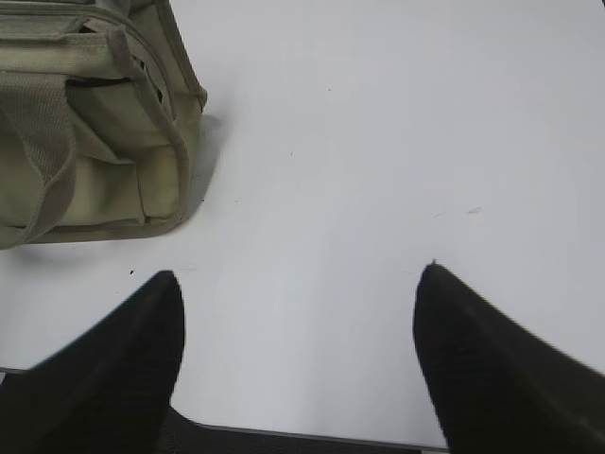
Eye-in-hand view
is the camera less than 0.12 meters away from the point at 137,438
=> yes
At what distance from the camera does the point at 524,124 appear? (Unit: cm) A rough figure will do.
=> 44 centimeters
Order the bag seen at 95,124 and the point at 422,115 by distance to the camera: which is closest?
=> the bag seen at 95,124
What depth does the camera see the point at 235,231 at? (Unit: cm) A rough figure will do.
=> 39 centimeters
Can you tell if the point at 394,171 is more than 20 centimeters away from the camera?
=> yes
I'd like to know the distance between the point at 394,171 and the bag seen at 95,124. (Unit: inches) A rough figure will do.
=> 10 inches
